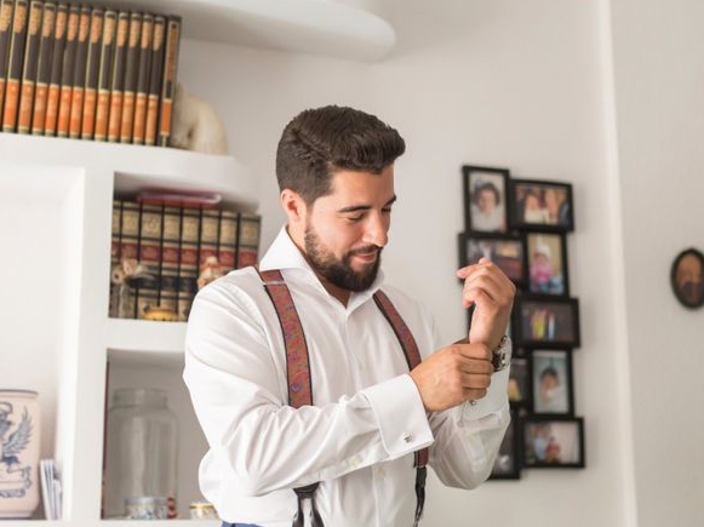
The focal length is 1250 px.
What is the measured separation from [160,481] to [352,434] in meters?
0.97

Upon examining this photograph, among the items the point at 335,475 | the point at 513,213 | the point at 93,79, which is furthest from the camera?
the point at 513,213

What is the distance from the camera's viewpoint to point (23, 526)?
250 centimetres

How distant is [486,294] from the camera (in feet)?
6.60

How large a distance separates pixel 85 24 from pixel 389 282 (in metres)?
0.97

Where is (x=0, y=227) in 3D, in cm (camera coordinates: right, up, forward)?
(-81, 8, 288)

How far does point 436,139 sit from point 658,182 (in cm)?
63

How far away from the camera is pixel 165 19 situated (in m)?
2.80

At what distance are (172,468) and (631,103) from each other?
1579 mm

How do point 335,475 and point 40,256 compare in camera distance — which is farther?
point 40,256

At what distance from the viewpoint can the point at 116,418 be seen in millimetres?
2757

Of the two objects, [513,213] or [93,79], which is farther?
[513,213]

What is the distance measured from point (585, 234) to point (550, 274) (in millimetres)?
160

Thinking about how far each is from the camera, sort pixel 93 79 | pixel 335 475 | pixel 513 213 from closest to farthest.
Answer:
1. pixel 335 475
2. pixel 93 79
3. pixel 513 213

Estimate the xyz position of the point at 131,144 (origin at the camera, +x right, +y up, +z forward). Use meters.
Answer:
(-0.48, 0.26, 2.72)

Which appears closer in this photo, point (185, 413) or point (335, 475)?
point (335, 475)

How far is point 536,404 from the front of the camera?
3.21m

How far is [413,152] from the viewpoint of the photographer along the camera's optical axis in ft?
10.5

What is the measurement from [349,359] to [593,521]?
4.28ft

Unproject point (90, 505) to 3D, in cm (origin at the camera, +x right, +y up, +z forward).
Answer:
(-53, -49, 254)

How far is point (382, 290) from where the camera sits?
93.0 inches

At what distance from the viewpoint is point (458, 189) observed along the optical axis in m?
3.22

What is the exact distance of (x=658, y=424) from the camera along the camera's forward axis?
323 centimetres
